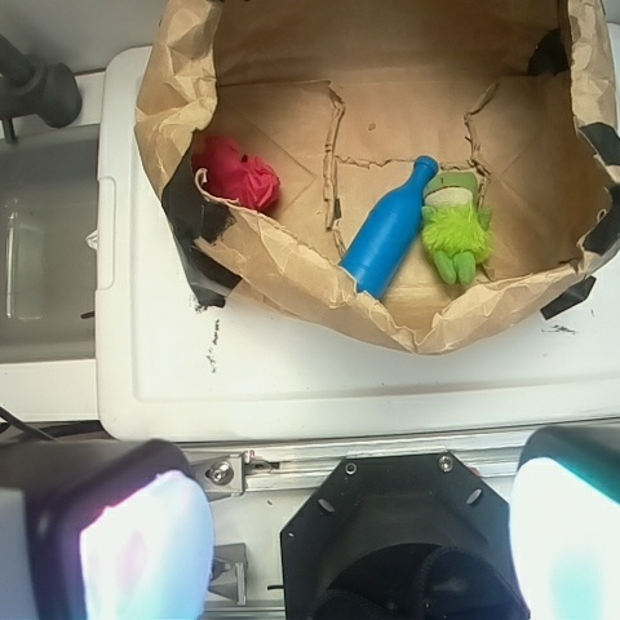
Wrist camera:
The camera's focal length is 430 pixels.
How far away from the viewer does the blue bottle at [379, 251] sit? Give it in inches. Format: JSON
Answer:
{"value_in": 10.7}
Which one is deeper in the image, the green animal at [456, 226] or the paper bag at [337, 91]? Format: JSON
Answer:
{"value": "paper bag"}
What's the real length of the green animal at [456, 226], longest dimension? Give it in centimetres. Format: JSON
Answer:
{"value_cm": 7.1}
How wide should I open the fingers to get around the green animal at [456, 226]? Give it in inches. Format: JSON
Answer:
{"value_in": 1.6}
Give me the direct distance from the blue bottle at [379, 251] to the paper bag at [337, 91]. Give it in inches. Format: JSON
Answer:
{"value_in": 5.2}
